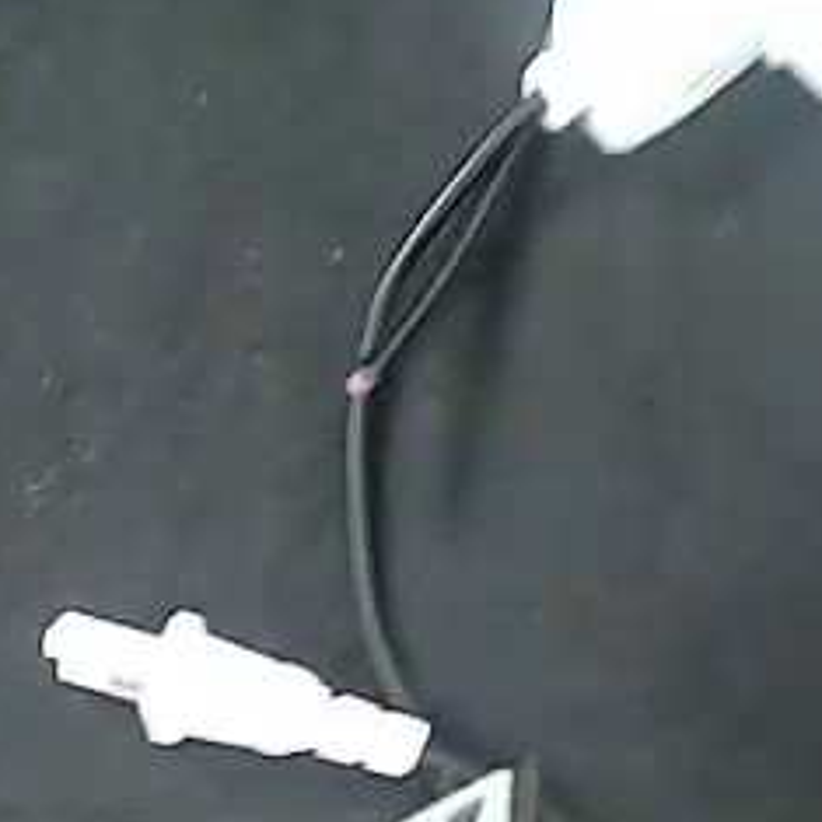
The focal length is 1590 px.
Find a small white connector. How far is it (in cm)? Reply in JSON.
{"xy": [201, 687], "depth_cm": 22.3}
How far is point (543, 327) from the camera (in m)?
0.258
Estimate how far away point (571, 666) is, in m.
0.247
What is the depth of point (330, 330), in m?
0.254
